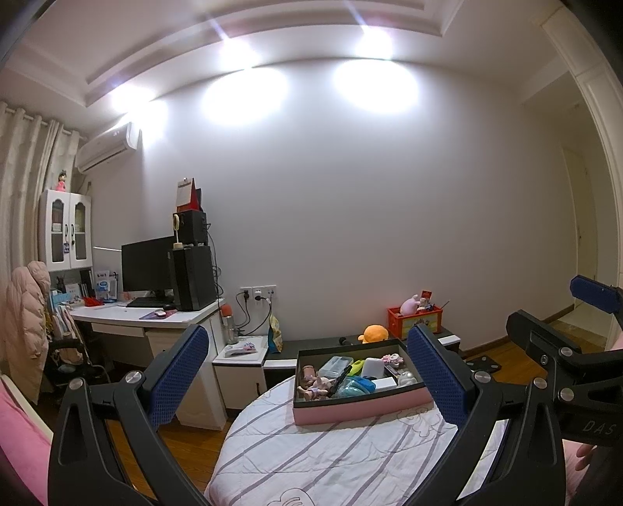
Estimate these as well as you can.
Question: How far is pixel (277, 236) from me, looking through this camera, in centimeters?
Answer: 154 cm

Question: Along the viewing direction, how far away is pixel (309, 147), in centimeters?
Answer: 151 cm

Question: Judge whether pixel (313, 237) lies more than 71 cm away from the camera.
Answer: yep

Question: Depth to pixel (205, 107), please. I need it in centimeters.
Answer: 153 cm

Question: Please report the distance between the lens and pixel (338, 215). I need it in centimeters.
Answer: 152 cm

